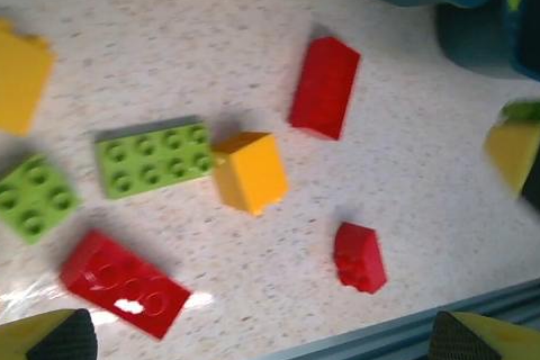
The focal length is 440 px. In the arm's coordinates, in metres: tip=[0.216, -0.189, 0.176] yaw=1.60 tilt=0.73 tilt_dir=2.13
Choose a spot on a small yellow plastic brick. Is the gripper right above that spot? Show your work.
Small yellow plastic brick: at (0, 77)
Where the gripper would land: (78, 214)
Gap right in the picture: about -0.030 m
Gap up in the picture: about 0.063 m
Picture right, in the arm's axes = (cos(yaw), sin(yaw)) = (cos(1.60), sin(1.60)) = (-0.029, 1.000)
Picture up, in the arm's axes = (-sin(yaw), cos(yaw)) = (-1.000, -0.029)
Move = gap right * picture right + gap up * picture up = -0.030 * (-0.029, 1.000) + 0.063 * (-1.000, -0.029) = (-0.062, -0.032) m
Goal = tip + move = (0.216, -0.189) + (-0.062, -0.032) = (0.154, -0.221) m
Length of the move = sqrt((-0.062)^2 + (-0.032)^2) = 0.070 m
Lined up (within 0.02 m)? 0.070 >= 0.02, so no
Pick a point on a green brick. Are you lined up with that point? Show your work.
Green brick: at (33, 198)
Where the gripper would land: (78, 214)
Gap right in the picture: about -0.020 m
Gap up in the picture: about 0.011 m
Picture right, in the arm's axes = (cos(yaw), sin(yaw)) = (cos(1.60), sin(1.60)) = (-0.029, 1.000)
Picture up, in the arm's axes = (-sin(yaw), cos(yaw)) = (-1.000, -0.029)
Move = gap right * picture right + gap up * picture up = -0.020 * (-0.029, 1.000) + 0.011 * (-1.000, -0.029) = (-0.010, -0.020) m
Goal = tip + move = (0.216, -0.189) + (-0.010, -0.020) = (0.206, -0.209) m
Length of the move = sqrt((-0.010)^2 + (-0.020)^2) = 0.022 m
Lined up (within 0.02 m)? 0.022 >= 0.02, so no
